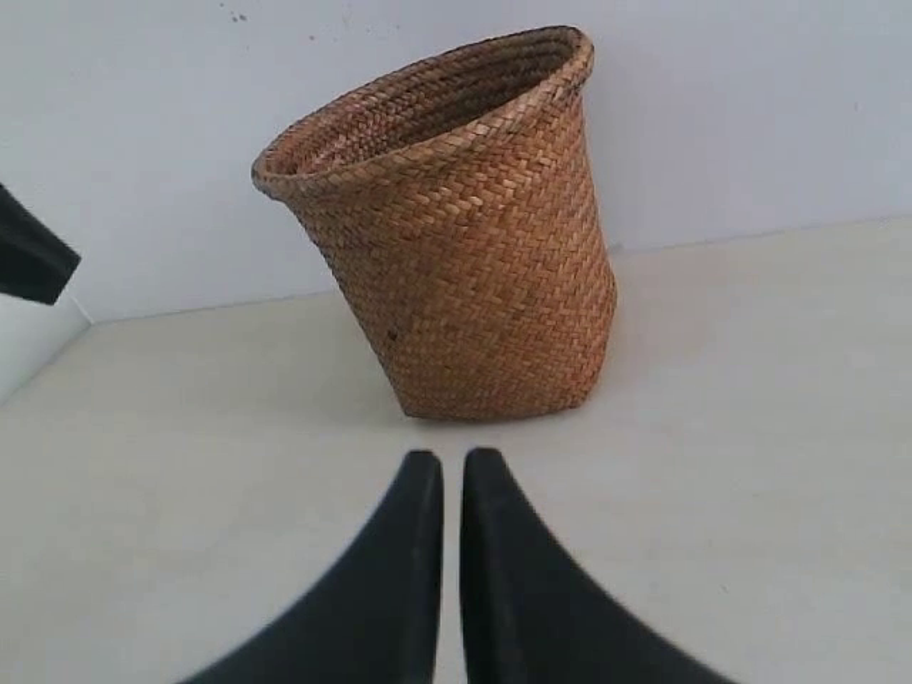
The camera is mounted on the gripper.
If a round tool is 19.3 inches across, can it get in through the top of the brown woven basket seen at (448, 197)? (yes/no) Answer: no
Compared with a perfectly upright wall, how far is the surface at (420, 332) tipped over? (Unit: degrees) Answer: 2 deg
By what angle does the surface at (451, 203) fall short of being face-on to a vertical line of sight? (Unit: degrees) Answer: 82 deg
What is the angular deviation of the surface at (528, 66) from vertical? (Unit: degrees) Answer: 15 deg
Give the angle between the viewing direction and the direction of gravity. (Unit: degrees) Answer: 58 deg
